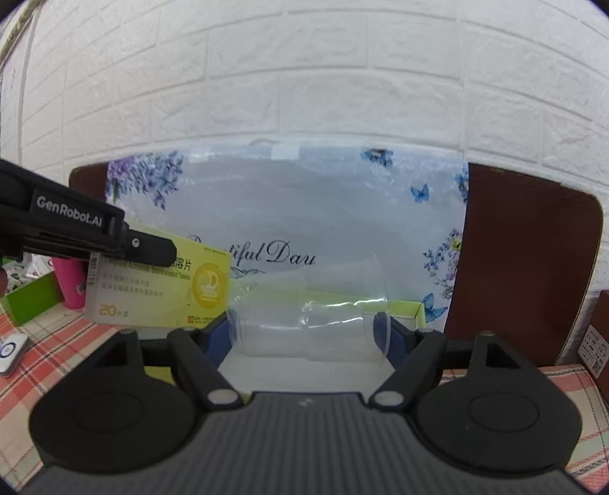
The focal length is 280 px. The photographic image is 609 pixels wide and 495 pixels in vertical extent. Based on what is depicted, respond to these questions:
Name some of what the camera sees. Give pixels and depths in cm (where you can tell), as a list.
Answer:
- light-green box (404, 308): 28.9 cm
- clear plastic cup (308, 316)
- pink bottle (70, 282): 39.3 cm
- darker green box (32, 301)

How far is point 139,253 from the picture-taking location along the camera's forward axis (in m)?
0.12

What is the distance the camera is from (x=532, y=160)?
22.9 cm

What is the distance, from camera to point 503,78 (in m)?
0.21

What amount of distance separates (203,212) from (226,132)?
10.0 cm

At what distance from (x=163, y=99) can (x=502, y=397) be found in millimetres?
431

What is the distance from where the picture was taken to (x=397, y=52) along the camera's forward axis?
0.23 meters

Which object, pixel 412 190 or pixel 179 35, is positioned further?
pixel 179 35

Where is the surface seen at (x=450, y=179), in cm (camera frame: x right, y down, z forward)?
(14.1, -6.5, 24.4)

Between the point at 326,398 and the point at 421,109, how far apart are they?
0.936ft

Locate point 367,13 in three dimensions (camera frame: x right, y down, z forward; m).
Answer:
(0.068, -0.254, 0.225)

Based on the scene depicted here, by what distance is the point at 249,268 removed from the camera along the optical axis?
1.082 feet

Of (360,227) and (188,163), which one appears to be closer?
(360,227)

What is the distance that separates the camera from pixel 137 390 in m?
0.05

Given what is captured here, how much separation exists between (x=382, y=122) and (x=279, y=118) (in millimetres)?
112

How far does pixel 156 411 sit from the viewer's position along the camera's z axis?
0.153ft

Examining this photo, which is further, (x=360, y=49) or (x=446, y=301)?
(x=446, y=301)

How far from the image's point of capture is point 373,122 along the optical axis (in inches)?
10.56
